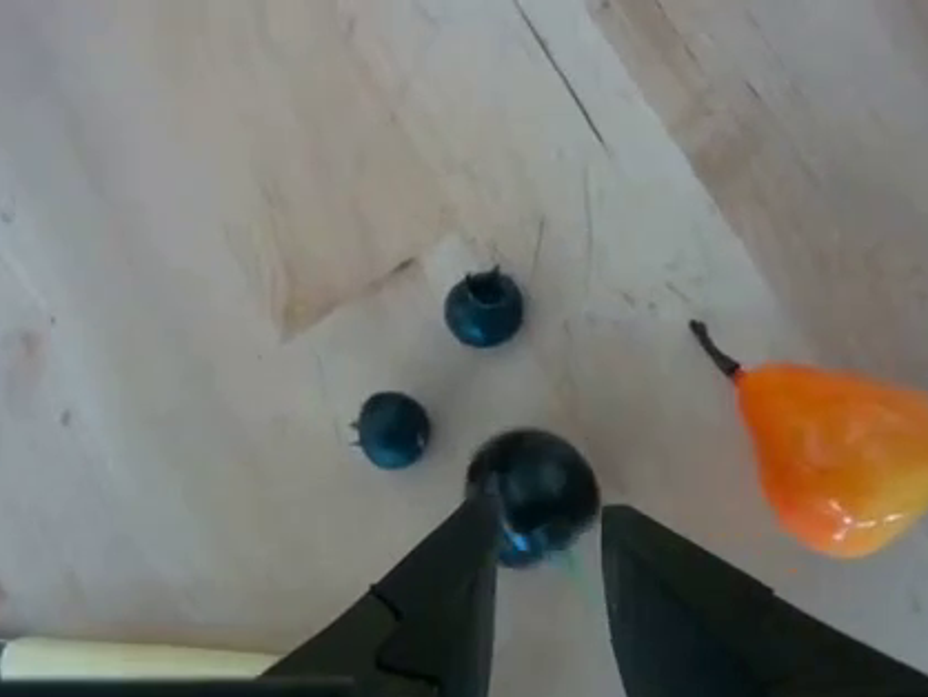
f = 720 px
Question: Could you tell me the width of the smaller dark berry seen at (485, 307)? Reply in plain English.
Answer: For the smaller dark berry seen at (485, 307), the width is 15mm.

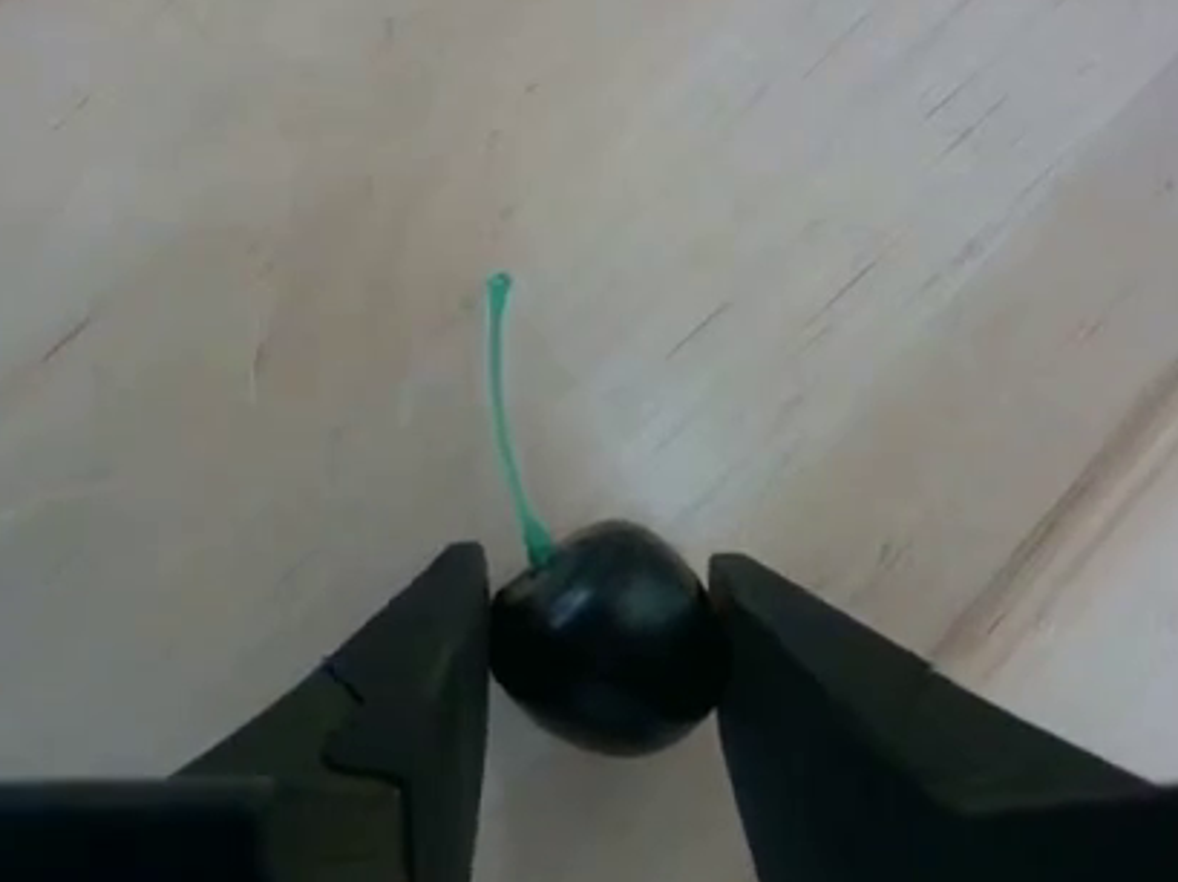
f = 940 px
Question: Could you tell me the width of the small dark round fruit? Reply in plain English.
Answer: For the small dark round fruit, the width is 23mm.

